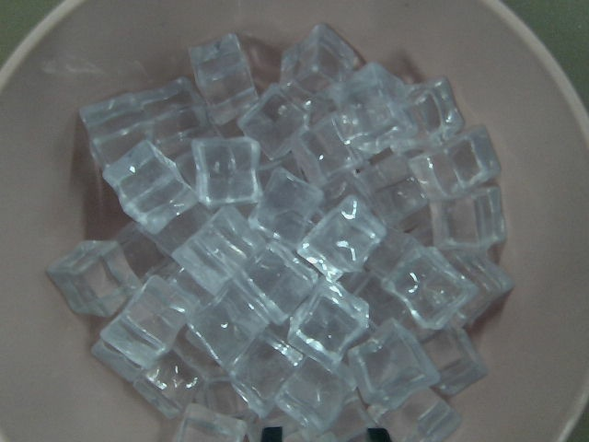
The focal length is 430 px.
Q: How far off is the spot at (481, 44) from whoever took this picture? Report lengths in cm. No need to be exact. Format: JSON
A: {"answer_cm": 13}
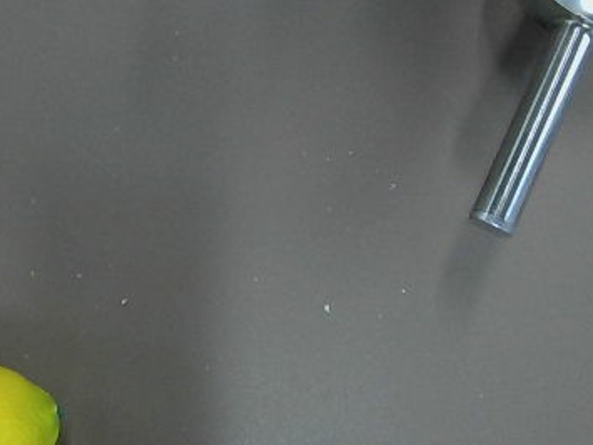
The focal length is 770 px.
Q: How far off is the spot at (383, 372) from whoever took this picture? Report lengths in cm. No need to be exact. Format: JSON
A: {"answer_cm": 37}
